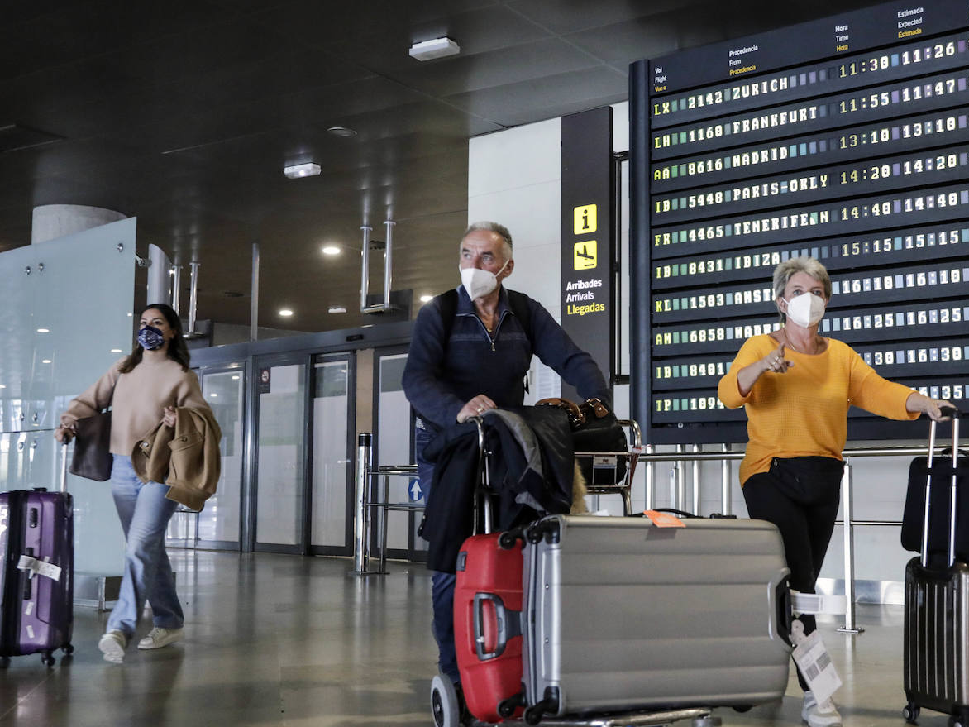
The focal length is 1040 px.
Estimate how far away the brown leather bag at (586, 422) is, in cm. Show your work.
Endpoints: (535, 405), (627, 449)
Physical span ≈ 29.7 cm
Apparent span = √((627 - 535)² + (449 - 405)²) = 102 px
Depth = focal length × physical span / apparent span = 1040 × 29.7 / 102 = 302.8 cm
